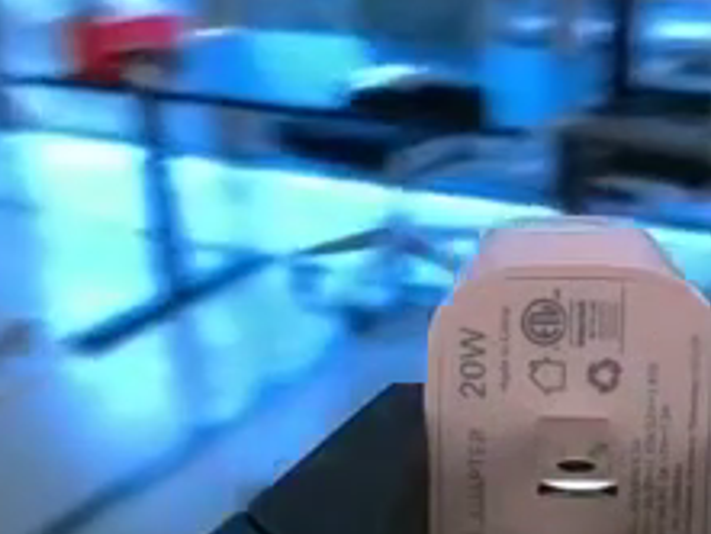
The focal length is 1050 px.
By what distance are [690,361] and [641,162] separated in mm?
1101

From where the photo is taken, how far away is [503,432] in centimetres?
9.5

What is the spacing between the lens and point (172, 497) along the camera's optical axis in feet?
7.819

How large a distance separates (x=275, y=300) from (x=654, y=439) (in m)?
3.257

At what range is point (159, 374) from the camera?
294.4 cm

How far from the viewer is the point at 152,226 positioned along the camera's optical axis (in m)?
3.766

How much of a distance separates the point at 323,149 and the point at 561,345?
10.261 ft

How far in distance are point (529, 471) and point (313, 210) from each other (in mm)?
3665

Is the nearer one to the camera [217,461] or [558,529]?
[558,529]

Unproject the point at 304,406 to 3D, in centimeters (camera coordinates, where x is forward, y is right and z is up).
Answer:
(271.9, -12.4, -35.9)

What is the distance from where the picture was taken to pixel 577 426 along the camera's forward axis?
3.68 inches

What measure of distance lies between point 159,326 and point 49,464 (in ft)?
2.510

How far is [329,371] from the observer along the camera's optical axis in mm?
2900

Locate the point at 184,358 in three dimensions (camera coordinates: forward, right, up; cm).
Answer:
(301.8, -47.1, -25.8)

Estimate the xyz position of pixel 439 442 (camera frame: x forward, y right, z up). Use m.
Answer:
(0.096, 0.008, -0.016)

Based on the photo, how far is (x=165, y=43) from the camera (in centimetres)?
279.2

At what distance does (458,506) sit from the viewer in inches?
3.78

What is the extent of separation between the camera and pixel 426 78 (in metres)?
2.225

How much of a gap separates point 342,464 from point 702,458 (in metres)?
0.033
